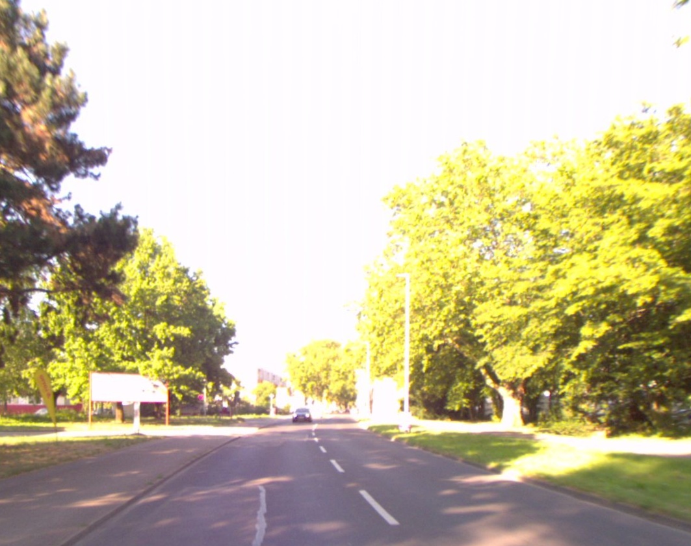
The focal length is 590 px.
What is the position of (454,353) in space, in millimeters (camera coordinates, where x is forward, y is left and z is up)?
(51661, -8739, -6953)

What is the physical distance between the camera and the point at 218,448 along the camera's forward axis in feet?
67.4

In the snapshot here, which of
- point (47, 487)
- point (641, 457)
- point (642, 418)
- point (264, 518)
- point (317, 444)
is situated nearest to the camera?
point (264, 518)

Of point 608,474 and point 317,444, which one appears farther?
point 317,444

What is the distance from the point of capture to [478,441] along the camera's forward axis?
19.7 metres

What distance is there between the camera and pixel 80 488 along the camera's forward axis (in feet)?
32.7

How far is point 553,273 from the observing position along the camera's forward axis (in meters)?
29.0

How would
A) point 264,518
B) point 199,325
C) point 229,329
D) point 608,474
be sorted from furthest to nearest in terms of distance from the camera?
1. point 229,329
2. point 199,325
3. point 608,474
4. point 264,518

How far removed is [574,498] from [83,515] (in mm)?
7861

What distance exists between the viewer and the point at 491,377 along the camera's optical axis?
48.4m

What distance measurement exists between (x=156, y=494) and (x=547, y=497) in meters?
6.88

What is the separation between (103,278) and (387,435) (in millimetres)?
16295

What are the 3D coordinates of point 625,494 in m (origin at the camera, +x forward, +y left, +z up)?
(9.39, -4.26, -3.45)

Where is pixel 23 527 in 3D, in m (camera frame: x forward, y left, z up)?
(6.71, 4.22, -3.23)

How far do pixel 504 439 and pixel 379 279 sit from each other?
23.7 meters

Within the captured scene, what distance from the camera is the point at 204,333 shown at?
45.6 meters

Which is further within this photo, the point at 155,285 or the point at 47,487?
the point at 155,285

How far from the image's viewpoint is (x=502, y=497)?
9.57m

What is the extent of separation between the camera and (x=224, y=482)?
38.5 feet

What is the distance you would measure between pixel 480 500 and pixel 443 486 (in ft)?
4.59

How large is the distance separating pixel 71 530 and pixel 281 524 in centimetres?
280

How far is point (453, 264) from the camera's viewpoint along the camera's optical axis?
35730mm

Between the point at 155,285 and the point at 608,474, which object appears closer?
the point at 608,474
